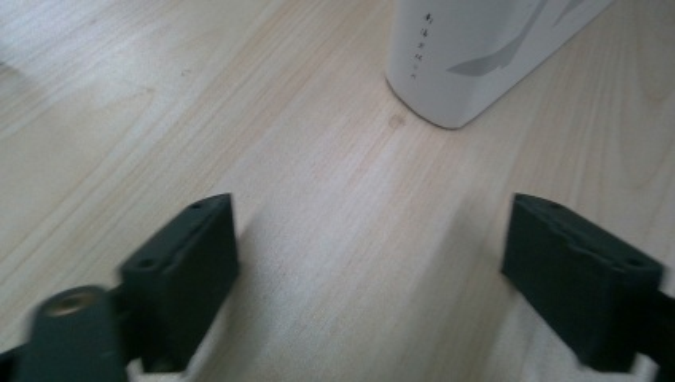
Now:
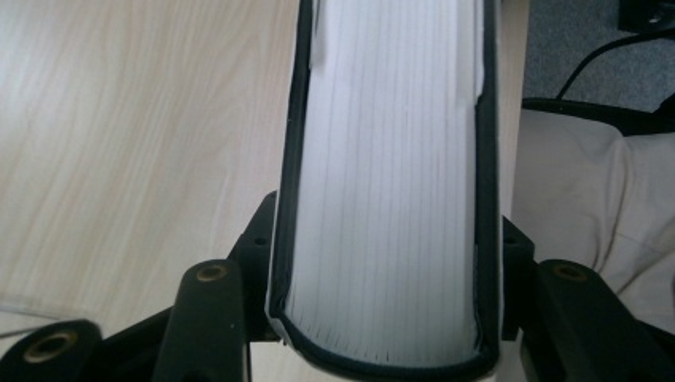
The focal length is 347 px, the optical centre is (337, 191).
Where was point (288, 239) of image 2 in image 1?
moved
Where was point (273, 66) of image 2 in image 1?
out of view
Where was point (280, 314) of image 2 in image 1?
moved
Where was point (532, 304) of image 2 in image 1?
on the gripper
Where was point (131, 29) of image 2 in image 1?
out of view
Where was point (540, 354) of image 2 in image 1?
on the gripper
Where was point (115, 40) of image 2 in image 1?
out of view
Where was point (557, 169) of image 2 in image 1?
out of view
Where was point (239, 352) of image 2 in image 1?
on the gripper
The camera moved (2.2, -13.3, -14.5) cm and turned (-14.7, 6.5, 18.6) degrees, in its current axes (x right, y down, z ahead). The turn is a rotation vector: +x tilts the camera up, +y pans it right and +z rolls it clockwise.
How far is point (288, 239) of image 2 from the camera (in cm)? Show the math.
Same point in image 1: it moved, so can't triangulate
Depth: about 8.0 cm
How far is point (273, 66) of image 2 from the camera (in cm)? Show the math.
Same point in image 1: out of view, so can't triangulate
Depth: about 30.3 cm
